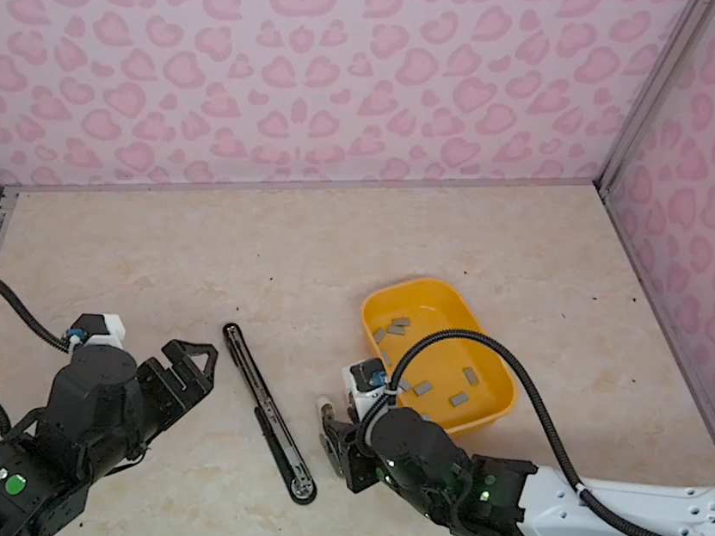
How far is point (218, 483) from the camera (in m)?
0.88
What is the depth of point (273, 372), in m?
0.98
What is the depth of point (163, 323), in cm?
104.6
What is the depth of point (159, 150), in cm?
120.4
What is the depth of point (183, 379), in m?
0.65
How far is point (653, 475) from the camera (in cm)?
88.4
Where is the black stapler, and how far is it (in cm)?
(298, 480), 85.3 cm
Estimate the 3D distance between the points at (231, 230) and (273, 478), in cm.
46.5
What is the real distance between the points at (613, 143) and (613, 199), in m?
0.13
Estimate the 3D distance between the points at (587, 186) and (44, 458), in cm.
111.1
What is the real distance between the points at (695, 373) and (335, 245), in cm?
61.0
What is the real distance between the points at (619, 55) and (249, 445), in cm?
86.4
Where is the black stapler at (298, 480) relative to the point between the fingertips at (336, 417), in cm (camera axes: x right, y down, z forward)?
-4.9, 8.9, 2.1
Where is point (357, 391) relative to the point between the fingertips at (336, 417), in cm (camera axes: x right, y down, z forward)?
1.3, -5.8, -9.9
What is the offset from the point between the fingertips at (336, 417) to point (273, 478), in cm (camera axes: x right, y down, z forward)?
-8.2, 9.5, 4.4
